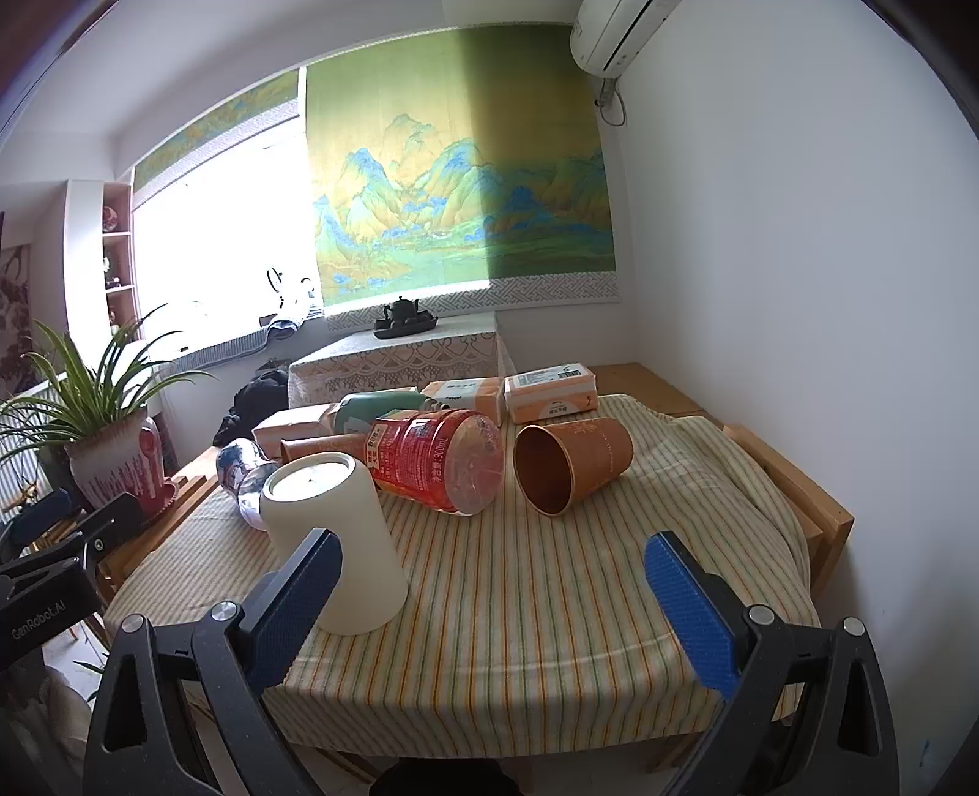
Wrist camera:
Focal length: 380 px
Horizontally in the image, is the plain white cup near (321, 490) on the left or the right of the orange cup near (576, 449)? -> Left.
With respect to the orange cup near (576, 449), where is the plain white cup near (321, 490) in depth from the camera: closer or farther? -> Closer.
